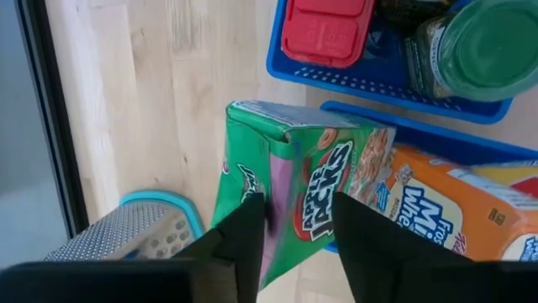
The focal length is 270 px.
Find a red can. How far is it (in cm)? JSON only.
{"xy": [325, 23], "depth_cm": 15.1}
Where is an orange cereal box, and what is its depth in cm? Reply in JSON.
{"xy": [466, 211], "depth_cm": 12.8}
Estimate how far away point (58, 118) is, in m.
0.328
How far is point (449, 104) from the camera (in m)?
0.174
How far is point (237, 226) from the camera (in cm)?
7.5
